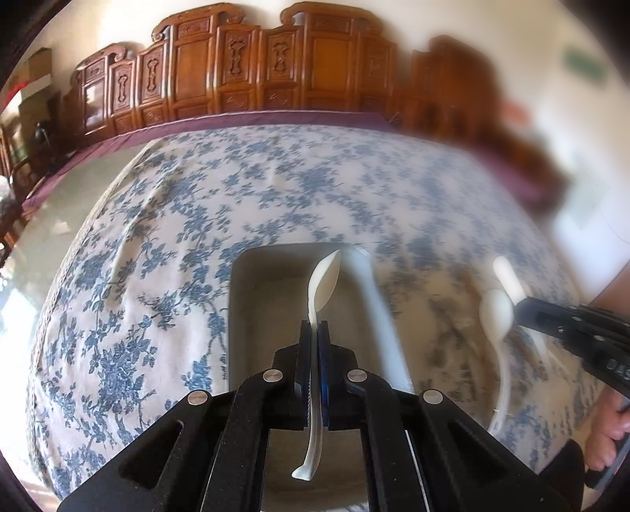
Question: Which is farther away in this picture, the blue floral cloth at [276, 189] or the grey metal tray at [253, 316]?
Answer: the blue floral cloth

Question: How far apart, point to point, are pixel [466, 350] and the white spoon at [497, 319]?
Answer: ~63 millimetres

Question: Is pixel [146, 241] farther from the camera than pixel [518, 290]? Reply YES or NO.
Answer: YES

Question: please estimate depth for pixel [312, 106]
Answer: ~1023 millimetres

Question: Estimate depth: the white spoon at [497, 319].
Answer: ~227 millimetres

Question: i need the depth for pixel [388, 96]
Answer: ~992 millimetres

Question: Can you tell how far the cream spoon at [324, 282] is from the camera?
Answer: ~140 millimetres

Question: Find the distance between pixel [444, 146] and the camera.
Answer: ~606 millimetres

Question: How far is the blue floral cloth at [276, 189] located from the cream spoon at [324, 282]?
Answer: ~258 millimetres

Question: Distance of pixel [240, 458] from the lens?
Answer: ~44 millimetres

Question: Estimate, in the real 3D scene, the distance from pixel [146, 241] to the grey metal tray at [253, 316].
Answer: ~197 millimetres

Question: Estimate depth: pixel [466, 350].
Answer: ~215 millimetres

